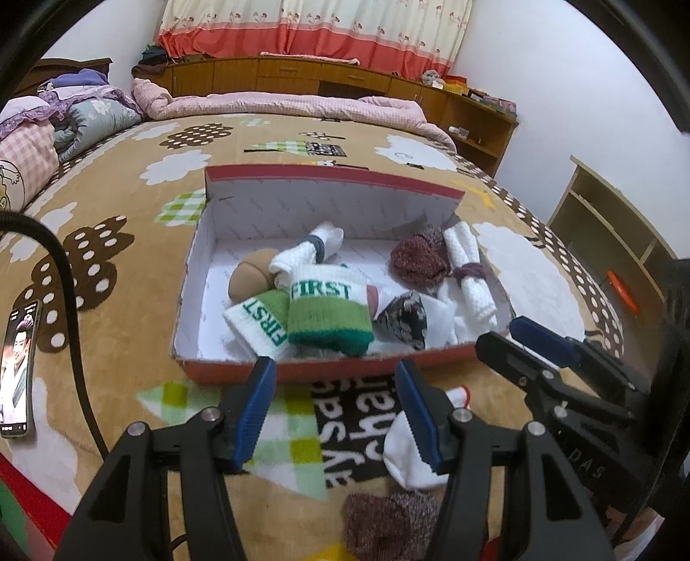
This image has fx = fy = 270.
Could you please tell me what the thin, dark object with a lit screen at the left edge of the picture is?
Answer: It is a mobile phone showing a picture of a person.
Which is closer to the camera if you compare point (383,426) and point (440,112)?
Answer: point (383,426)
Under 3 inches from the camera, point (525,335)?
Answer: no
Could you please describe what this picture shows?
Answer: A pair of black gripper arms with blue tips reaches towards an open box of rolled-up socks on a bed with a patterned tan cover, with a curtain and wooden furniture in the background.
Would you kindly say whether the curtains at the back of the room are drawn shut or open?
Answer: The curtains are drawn shut.
Does the gap between the lens and the red-sided cardboard box at (327,371) exceed 10 inches?
Answer: no
Measure how far point (395,340) and the red-sided cardboard box at (327,371) are from each other.
Answer: 2.8 inches
